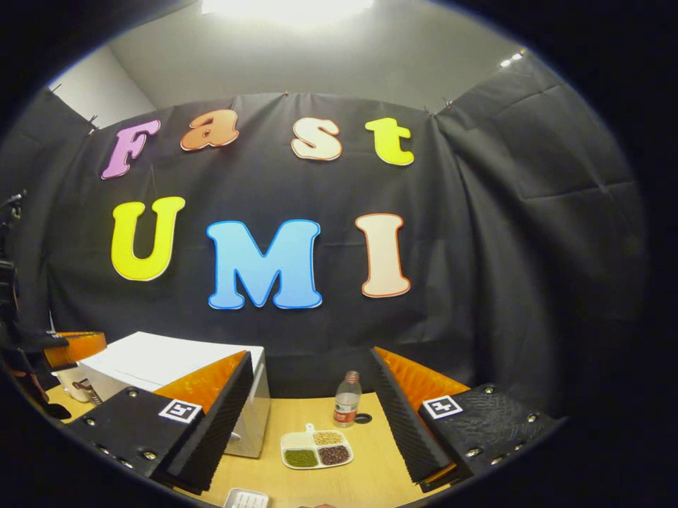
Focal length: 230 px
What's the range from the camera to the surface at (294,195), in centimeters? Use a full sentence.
In camera coordinates, the surface at (294,195) has a depth of 66.9 centimeters.

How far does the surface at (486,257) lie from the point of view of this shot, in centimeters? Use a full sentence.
The distance from the camera to the surface at (486,257) is 64.7 centimeters.

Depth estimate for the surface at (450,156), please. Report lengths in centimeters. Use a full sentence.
Seen from the camera, the surface at (450,156) lies at a depth of 77.9 centimeters.

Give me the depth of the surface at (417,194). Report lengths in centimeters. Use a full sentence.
The depth of the surface at (417,194) is 77.3 centimeters.

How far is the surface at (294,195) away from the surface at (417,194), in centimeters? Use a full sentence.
The 3D distance between the surface at (294,195) and the surface at (417,194) comes to 44.2 centimeters.

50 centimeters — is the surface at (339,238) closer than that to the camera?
No.

